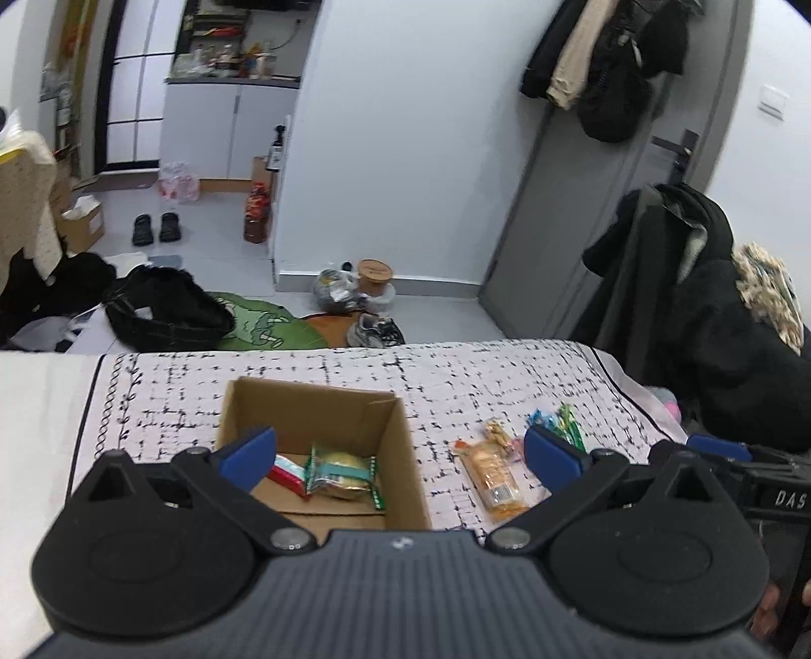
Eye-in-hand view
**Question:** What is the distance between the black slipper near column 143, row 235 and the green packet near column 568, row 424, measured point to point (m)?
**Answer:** approx. 1.819 m

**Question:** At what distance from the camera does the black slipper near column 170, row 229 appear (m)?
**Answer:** approx. 1.499 m

